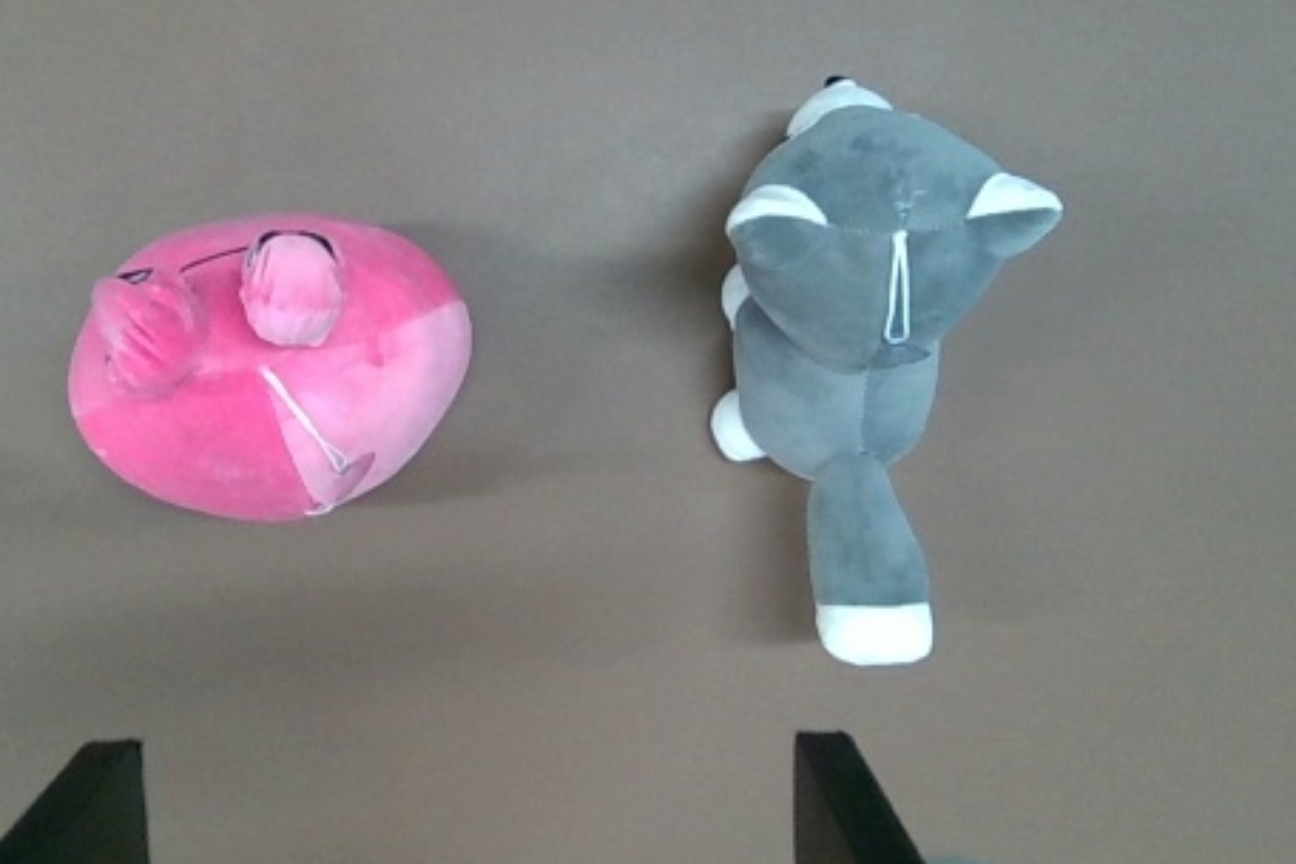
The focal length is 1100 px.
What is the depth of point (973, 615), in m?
0.621
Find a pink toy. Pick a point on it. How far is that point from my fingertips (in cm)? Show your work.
Where the fingertips would meet: pixel (471, 754), depth: about 16.4 cm
Pink toy: pixel (268, 365), depth: about 45.8 cm
Forward = object depth - fingertip depth = 45.8 - 16.4 = 29.4 cm
Right of the fingertips: about -10.4 cm
Down from the fingertips: about -5.5 cm
Total distance = sqrt(forward^2 + right^2 + down^2) = sqrt(29.4^2 + (-10.4)^2 + (-5.5)^2) = 31.7 cm
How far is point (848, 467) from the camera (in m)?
0.528
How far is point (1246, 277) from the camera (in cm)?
60.9
